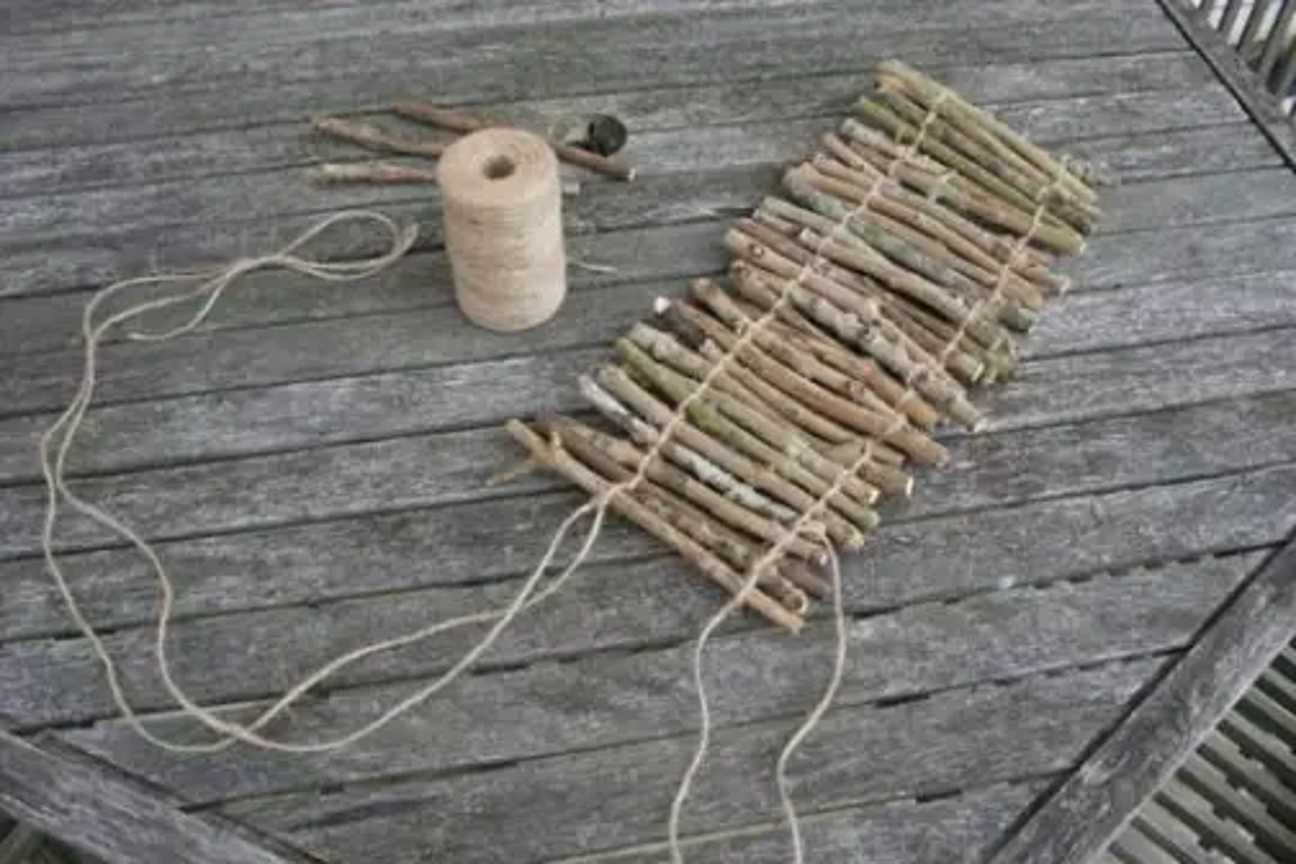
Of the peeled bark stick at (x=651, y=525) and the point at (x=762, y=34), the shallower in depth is the peeled bark stick at (x=651, y=525).
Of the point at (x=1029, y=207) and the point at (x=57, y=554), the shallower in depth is the point at (x=57, y=554).
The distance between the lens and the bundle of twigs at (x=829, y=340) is 1.3 m.
